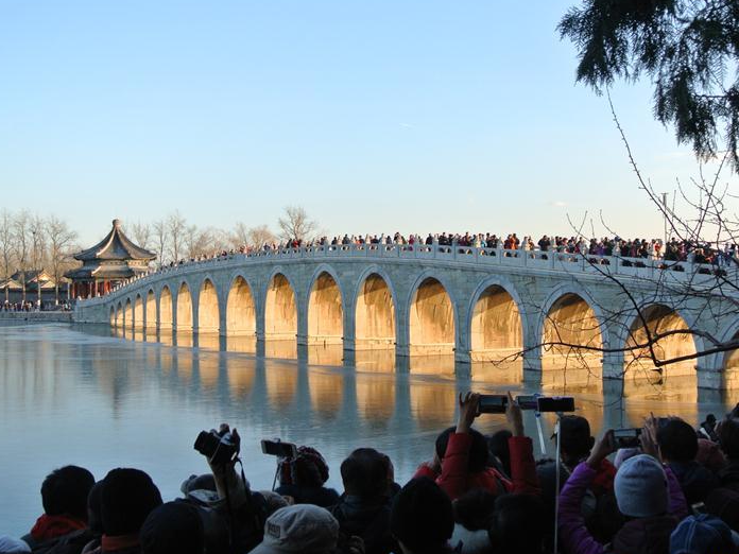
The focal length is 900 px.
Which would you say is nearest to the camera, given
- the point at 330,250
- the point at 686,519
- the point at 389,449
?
the point at 686,519

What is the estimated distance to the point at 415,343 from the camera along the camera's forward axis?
32379mm

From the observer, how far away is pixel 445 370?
2784cm

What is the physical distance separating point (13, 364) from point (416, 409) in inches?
714

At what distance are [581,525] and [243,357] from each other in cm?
3214

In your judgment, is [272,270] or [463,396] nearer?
[463,396]

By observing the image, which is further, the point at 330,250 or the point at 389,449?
the point at 330,250

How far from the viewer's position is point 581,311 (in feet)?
86.1

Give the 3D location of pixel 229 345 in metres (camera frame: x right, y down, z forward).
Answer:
(-6.55, 3.22, 42.65)

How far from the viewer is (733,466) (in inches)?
185

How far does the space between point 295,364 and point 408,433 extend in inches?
594

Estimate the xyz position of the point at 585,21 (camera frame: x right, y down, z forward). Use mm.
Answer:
(1604, -1896, 6638)

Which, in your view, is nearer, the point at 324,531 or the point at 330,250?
the point at 324,531

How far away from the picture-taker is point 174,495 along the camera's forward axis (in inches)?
477

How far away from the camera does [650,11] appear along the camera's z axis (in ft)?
20.5

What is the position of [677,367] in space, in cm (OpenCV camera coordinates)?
(863, 254, 2497)

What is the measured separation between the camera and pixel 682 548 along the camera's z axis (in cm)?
315

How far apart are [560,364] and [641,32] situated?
21175 millimetres

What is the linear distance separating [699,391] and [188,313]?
4025cm

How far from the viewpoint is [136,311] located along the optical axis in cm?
6432

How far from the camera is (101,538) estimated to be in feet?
13.3

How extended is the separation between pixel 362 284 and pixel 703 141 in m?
29.1

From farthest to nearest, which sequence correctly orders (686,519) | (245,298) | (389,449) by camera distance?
(245,298) → (389,449) → (686,519)
